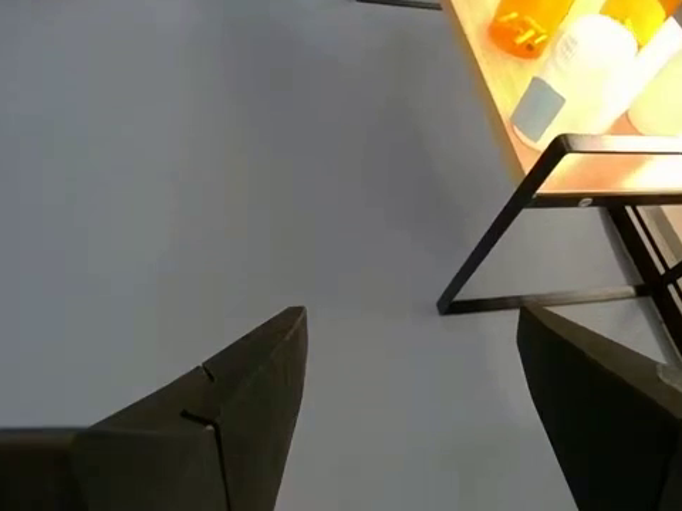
Length of the straight line joining the shelf located at (654, 169) and pixel (199, 293)?
11.4 in
What's the 3D distance pixel (630, 246) to pixel (642, 351)?
3.9 in
Give me the range from the camera to the shelf located at (654, 169).
9.5 in
From the camera, how far is pixel (385, 483)?
11.0 in
